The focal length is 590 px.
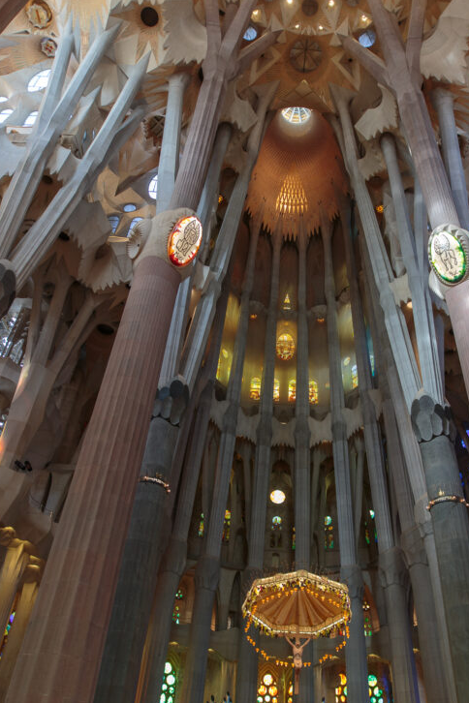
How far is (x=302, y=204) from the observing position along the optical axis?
1179 inches

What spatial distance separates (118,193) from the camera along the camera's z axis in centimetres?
2161

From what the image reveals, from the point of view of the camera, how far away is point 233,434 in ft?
75.9

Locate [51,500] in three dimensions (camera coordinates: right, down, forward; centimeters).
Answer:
(-610, 499, 1979)

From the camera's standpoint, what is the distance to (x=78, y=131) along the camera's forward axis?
16084mm

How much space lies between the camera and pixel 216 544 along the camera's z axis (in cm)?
2017

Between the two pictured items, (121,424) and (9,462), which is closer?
(121,424)

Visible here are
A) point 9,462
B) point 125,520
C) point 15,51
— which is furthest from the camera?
point 15,51

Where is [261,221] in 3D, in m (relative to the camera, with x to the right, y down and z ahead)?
(1.32, -6.29, 29.22)

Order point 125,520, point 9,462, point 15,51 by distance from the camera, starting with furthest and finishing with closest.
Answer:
1. point 15,51
2. point 9,462
3. point 125,520

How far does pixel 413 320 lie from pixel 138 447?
1206cm

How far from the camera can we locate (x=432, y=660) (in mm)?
15079

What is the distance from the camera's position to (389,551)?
19.5 meters

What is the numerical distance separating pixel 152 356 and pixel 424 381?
8554 millimetres

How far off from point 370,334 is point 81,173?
14.4 metres

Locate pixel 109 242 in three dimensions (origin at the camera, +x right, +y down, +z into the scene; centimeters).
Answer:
(-382, -333, 1873)

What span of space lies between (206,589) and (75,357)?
8.87m

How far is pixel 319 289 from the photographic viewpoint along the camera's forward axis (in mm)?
29394

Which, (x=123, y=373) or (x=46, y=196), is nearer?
(x=123, y=373)

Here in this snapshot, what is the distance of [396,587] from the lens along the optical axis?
18728 millimetres

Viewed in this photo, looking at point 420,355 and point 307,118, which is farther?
point 307,118

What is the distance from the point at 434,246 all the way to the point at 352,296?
12.6 metres

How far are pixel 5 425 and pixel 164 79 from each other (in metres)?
10.6
